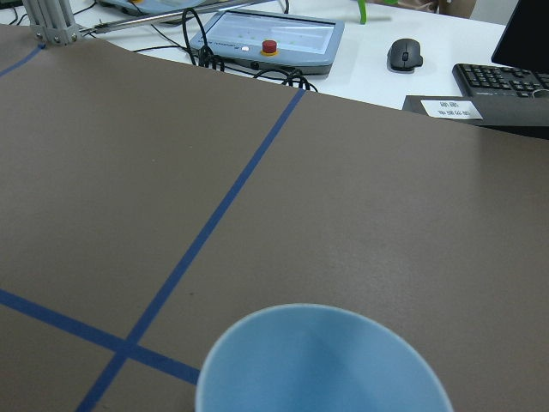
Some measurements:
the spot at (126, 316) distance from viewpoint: 11.8 inches
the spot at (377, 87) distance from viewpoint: 29.8 inches
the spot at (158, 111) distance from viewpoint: 19.7 inches
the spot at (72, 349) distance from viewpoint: 11.0 inches
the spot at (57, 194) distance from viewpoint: 15.3 inches
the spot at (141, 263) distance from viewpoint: 13.2 inches
